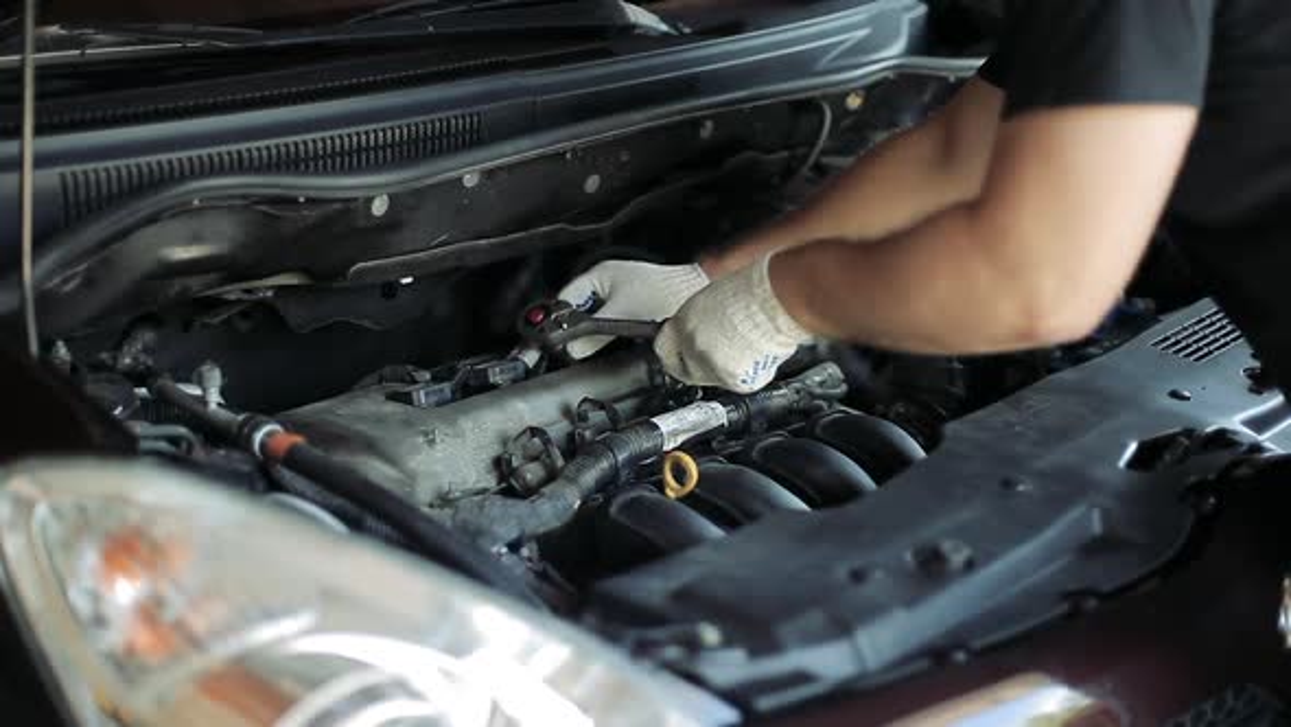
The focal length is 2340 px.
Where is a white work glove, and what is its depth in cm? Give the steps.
Location: (631, 294)
Opposite edges: (561, 298), (703, 272)
Span in the image = sqrt((703 - 561)^2 + (298 - 272)^2) = 144 px
Physical span ≈ 12.2 cm
Depth = focal length * physical span / span in the image = 2340 * 12.2 / 144 = 198.2 cm
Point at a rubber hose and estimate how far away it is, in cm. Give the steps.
Location: (362, 498)
Opposite edges: (156, 384), (541, 603)
Span in the image = sqrt((541 - 156)^2 + (603 - 384)^2) = 443 px
Physical span ≈ 28.9 cm
Depth = focal length * physical span / span in the image = 2340 * 28.9 / 443 = 152.7 cm
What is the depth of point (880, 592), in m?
1.537
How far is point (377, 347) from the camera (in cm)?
203.8
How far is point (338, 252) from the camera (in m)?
1.859
